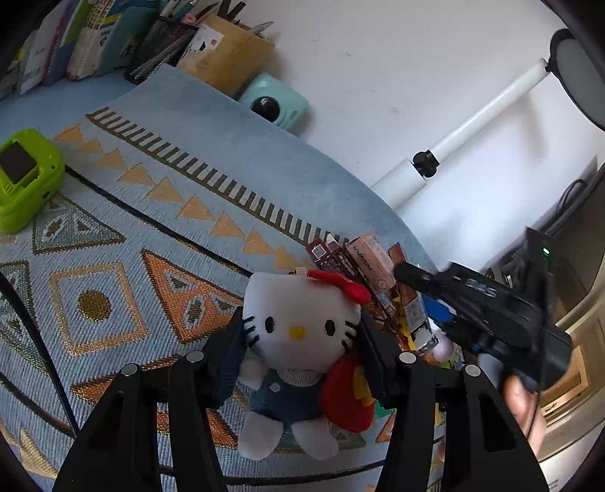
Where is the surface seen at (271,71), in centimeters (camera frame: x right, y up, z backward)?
(-4.0, 25.3, -25.0)

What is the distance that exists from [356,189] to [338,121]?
0.113 m

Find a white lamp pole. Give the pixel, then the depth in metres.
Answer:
(454, 140), 0.234 metres

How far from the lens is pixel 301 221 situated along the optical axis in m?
0.238

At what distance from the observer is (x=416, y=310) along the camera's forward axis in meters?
0.191

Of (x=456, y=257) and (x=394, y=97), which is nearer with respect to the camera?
(x=394, y=97)

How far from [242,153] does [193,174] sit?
0.072 metres

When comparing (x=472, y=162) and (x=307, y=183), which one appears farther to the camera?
(x=472, y=162)

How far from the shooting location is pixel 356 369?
3.55 inches

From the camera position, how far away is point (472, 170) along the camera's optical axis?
319 mm

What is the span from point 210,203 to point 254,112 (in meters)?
0.160

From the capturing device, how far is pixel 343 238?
0.254 meters

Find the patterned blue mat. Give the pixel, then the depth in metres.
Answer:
(114, 288), 0.093 metres

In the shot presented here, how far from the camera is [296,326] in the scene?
93 mm

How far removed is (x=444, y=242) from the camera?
1.435 ft

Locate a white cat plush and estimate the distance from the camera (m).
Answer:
(299,322), 0.094 m

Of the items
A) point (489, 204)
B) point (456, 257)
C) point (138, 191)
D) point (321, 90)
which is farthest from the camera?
point (456, 257)

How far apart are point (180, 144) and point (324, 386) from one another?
0.222 metres

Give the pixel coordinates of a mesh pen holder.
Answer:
(163,45)

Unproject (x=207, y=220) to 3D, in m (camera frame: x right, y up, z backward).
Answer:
(-0.068, 0.024, -0.161)

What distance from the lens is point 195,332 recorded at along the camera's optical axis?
4.46 inches
